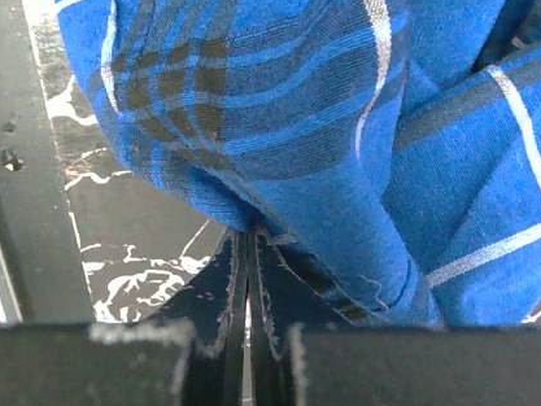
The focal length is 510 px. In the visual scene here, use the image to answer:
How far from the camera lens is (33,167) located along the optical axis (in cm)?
23.2

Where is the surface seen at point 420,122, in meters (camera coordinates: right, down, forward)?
(0.041, -0.022, 0.140)

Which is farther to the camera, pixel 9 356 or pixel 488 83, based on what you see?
pixel 488 83

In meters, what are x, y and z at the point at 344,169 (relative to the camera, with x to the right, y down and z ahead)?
(0.014, -0.007, 0.101)

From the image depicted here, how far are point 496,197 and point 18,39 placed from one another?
0.19 metres

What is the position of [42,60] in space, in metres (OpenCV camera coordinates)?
(-0.095, -0.059, 0.203)

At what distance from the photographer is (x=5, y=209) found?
0.787 ft

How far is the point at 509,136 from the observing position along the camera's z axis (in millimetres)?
138

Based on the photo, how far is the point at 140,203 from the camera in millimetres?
245

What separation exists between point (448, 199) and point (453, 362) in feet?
0.38

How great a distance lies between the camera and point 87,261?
0.25 meters

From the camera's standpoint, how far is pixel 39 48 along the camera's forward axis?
0.659 ft

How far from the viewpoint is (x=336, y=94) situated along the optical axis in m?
0.10

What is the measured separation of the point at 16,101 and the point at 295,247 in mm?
161

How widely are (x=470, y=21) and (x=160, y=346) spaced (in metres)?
0.14

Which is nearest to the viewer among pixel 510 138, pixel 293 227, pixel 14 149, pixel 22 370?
pixel 22 370

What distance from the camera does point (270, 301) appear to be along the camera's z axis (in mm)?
90

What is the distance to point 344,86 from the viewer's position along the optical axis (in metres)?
0.10

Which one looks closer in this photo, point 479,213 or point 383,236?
point 383,236

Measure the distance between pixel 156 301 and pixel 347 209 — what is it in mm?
42

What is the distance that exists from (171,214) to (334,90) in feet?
0.55

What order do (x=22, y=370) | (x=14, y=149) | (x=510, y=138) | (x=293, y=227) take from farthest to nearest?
(x=14, y=149)
(x=510, y=138)
(x=293, y=227)
(x=22, y=370)

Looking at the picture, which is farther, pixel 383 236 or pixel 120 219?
pixel 120 219
